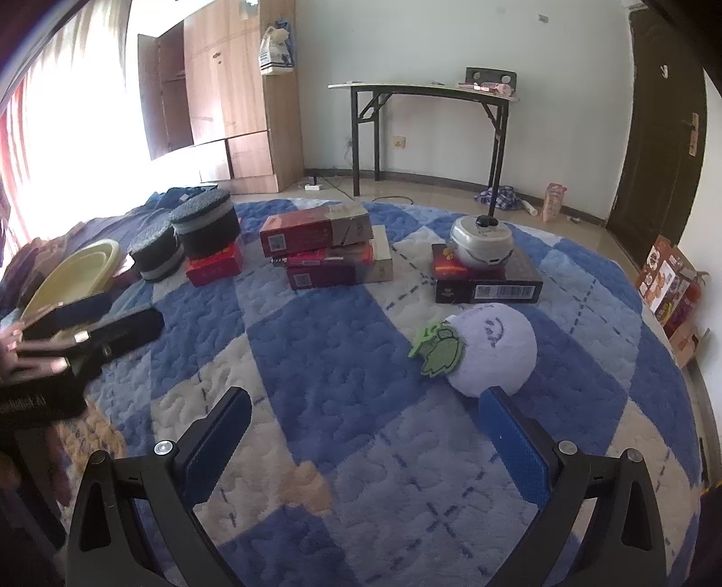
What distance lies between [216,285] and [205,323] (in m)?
0.049

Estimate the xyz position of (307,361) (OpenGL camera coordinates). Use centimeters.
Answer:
(-4.3, -4.0, -18.8)

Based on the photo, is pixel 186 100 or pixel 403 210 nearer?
pixel 403 210

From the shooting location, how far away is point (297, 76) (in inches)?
55.00

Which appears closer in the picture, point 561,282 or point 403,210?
point 561,282

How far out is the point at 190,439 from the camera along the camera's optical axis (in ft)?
0.209

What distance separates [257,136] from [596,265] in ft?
6.042

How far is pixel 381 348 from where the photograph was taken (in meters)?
0.196

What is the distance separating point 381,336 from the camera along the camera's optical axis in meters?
0.204

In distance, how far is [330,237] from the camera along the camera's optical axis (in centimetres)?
21.8

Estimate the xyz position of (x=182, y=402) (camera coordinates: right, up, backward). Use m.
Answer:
(-0.135, -0.071, -0.160)

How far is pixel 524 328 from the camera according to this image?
162mm

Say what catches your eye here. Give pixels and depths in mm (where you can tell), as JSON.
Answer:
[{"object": "printed carton", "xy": [668, 285]}, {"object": "purple plush toy", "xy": [488, 355], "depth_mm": 153}]

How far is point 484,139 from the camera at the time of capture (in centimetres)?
143.0

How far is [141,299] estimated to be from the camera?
24.0 centimetres

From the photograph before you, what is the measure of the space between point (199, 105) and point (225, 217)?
195.7cm

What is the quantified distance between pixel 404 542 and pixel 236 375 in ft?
0.505

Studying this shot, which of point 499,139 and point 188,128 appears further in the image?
point 188,128
